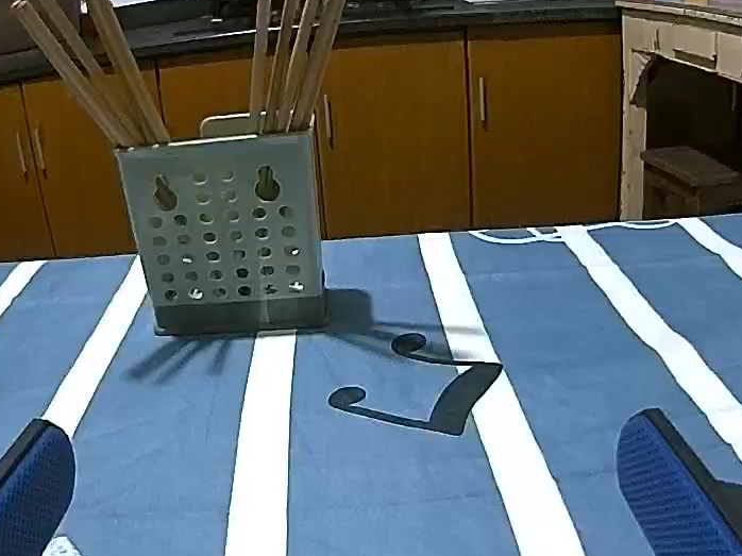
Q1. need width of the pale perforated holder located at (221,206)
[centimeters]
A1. 12.9

